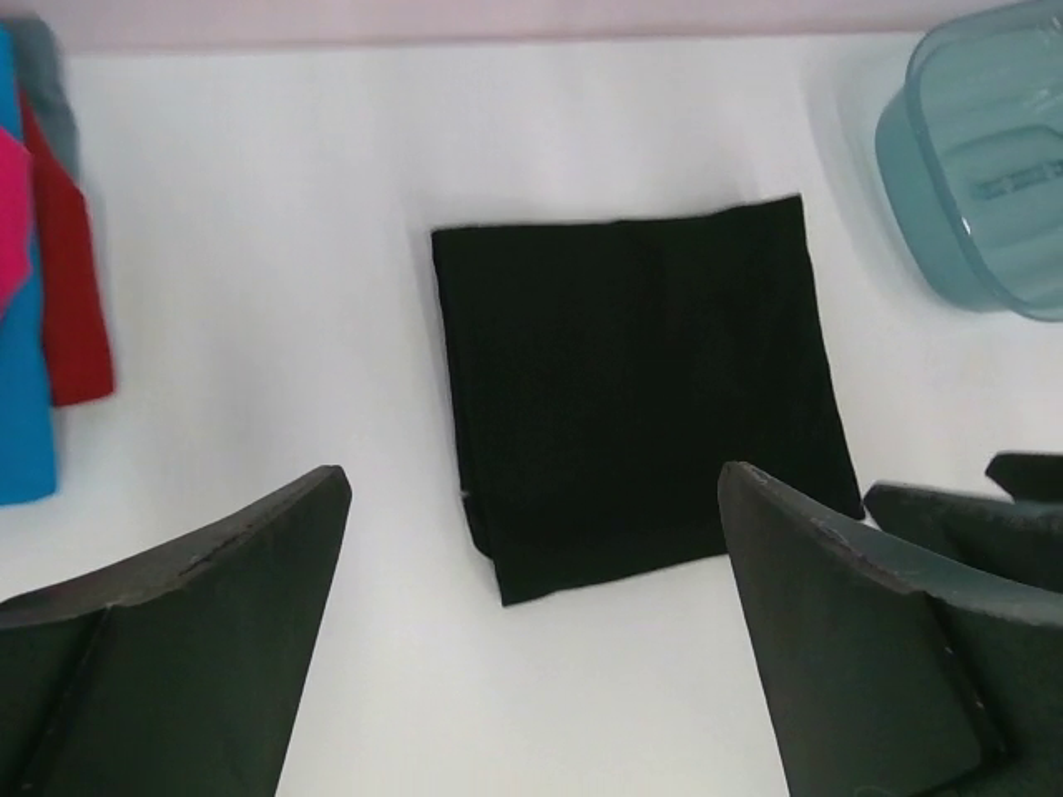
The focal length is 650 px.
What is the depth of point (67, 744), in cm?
6.4
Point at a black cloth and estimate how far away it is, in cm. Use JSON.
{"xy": [628, 356], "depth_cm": 46.1}
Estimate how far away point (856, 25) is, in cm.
57.2
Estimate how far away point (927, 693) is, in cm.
7.1
